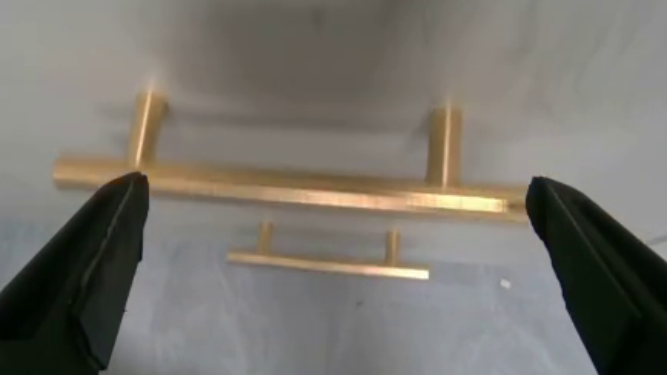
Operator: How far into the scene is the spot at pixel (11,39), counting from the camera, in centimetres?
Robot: Approx. 15.5 centimetres
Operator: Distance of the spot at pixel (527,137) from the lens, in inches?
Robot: Approx. 7.7 inches
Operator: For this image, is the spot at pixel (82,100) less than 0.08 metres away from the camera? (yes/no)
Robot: No
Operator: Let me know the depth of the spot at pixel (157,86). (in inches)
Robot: Approx. 6.9 inches
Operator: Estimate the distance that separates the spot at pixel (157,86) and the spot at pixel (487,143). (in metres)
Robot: Approx. 0.126 metres
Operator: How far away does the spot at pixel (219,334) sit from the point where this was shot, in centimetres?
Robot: Approx. 56.1 centimetres
